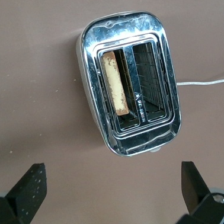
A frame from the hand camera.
Operator: Please report the distance between the fingertips and the toaster @ (131, 53). Give it in metres. Just the number.
Robot: 0.249
